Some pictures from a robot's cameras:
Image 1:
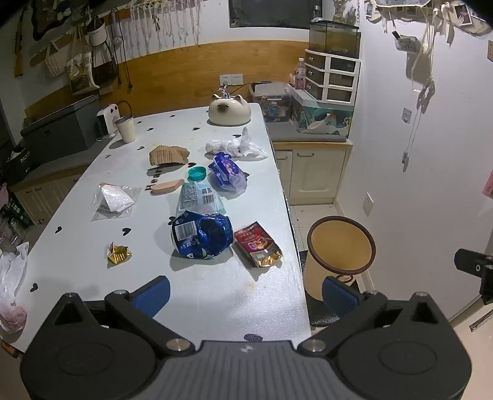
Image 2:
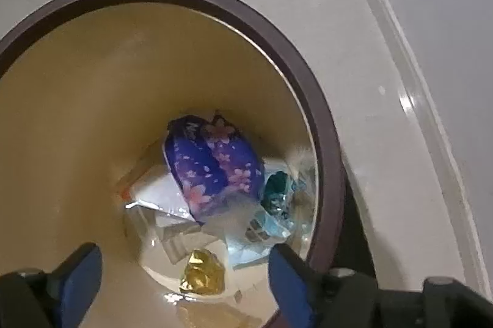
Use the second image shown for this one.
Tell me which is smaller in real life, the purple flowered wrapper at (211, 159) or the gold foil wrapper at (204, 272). gold foil wrapper
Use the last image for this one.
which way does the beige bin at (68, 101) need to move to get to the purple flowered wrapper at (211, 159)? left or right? right
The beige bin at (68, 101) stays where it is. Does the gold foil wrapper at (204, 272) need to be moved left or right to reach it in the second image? left
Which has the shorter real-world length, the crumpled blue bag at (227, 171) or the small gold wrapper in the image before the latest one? small gold wrapper
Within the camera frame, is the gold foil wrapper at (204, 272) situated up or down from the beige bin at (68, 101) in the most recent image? down
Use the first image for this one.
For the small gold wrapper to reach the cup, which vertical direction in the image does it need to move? up
